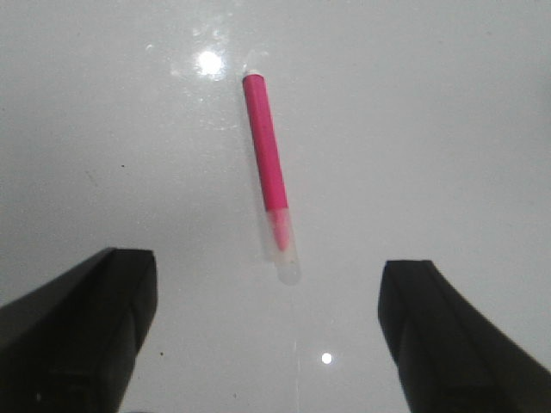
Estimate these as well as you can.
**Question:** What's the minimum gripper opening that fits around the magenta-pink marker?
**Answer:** ~0.6 inches

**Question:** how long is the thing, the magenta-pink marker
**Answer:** ~5.3 inches

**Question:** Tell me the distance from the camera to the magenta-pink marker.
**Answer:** ~11.0 inches

